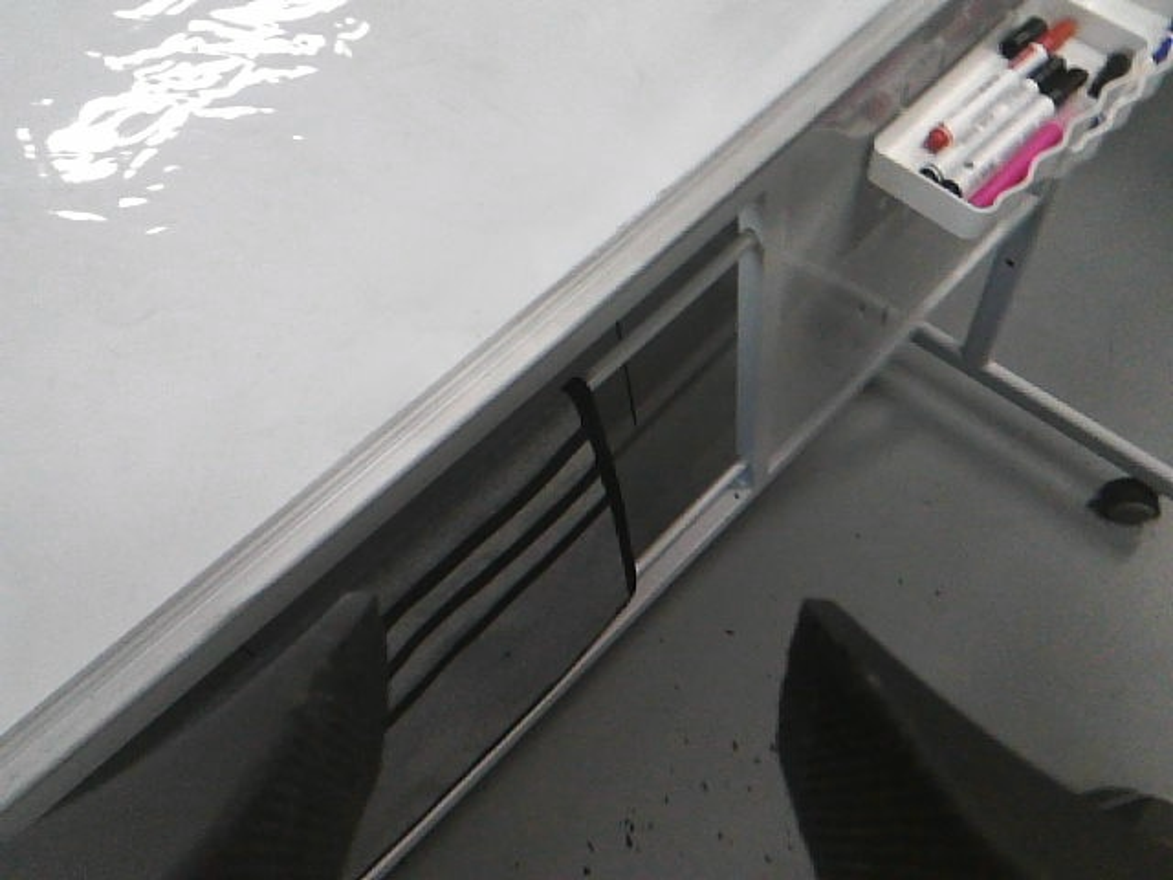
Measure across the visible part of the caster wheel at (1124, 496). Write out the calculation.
Actual size ≈ 6.2 cm
Edge pixels: (1124, 477), (1124, 525)
Apparent size = 525 - 477 = 48 px
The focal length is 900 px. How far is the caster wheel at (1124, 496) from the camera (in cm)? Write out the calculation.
Distance = focal length · actual size / apparent size = 900 · 6.2 / 48 = 116.2 cm
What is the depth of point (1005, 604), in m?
1.141
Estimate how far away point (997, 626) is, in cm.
112.6
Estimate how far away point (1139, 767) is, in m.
1.020
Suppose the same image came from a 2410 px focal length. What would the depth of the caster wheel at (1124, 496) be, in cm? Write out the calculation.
Distance = focal length · actual size / apparent size = 2410 · 6.2 / 48 = 311.3 cm
